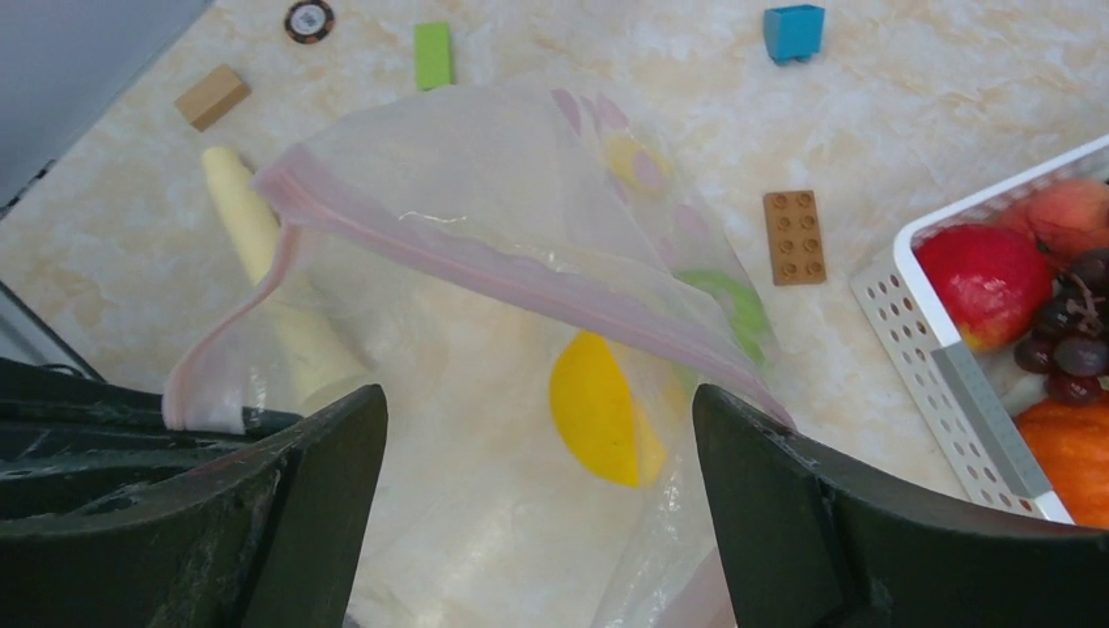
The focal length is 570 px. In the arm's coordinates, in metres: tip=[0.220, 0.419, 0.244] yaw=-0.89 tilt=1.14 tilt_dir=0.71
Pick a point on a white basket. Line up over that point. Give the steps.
White basket: pixel (1003, 478)
Going straight down, the gripper lands at: (567, 441)
Offset right in the image ≈ 0.223 m
Offset up in the image ≈ -0.022 m
Image right, in the arm's axes = (cos(yaw), sin(yaw)) = (cos(-0.89), sin(-0.89)) = (0.629, -0.777)
Image up, in the arm's axes = (-sin(yaw), cos(yaw)) = (0.777, 0.629)
Move = offset right * image right + offset up * image up = 0.223 * (0.629, -0.777) + (-0.022) * (0.777, 0.629) = (0.123, -0.187) m
Target = tip + move = (0.220, 0.419) + (0.123, -0.187) = (0.343, 0.232) m
Length of the move = sqrt(0.123^2 + (-0.187)^2) = 0.224 m
Lined up to begin with (within 0.02 m)? 0.224 >= 0.02, so no
